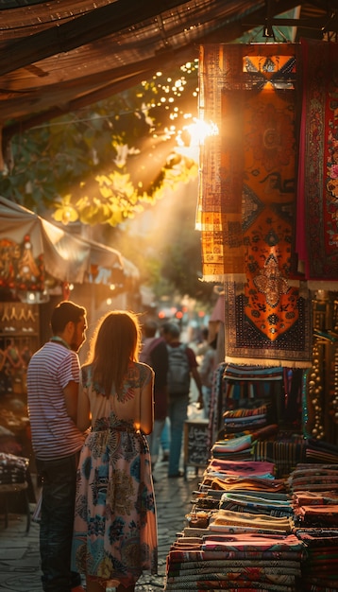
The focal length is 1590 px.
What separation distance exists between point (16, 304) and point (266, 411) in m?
8.50

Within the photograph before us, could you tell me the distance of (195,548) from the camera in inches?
317

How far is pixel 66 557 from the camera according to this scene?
10.6 m

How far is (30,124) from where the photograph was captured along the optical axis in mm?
14741

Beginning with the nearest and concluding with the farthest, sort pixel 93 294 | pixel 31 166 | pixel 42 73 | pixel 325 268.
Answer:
pixel 325 268 → pixel 42 73 → pixel 31 166 → pixel 93 294

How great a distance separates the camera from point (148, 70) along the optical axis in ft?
40.0

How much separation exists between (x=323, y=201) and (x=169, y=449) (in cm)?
1312

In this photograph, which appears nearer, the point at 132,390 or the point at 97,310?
the point at 132,390

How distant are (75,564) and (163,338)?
11826mm

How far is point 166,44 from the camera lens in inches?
461

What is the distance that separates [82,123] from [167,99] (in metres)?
3.09

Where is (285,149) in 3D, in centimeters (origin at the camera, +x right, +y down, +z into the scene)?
(72, -90, 982)

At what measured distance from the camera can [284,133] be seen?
32.2 ft

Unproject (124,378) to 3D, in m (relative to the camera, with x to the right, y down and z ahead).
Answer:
(-0.27, 0.50, 9.66)

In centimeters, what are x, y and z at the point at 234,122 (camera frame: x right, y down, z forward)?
(41, -108, 988)

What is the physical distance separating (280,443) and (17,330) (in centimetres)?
958

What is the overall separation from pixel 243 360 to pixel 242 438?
2.37m

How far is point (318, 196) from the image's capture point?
30.9 feet

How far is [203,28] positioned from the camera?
11.5 metres

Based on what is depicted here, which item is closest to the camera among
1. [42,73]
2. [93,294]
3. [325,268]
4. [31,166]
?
[325,268]

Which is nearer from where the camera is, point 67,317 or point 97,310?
point 67,317

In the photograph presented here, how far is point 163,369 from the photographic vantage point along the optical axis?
20.5m
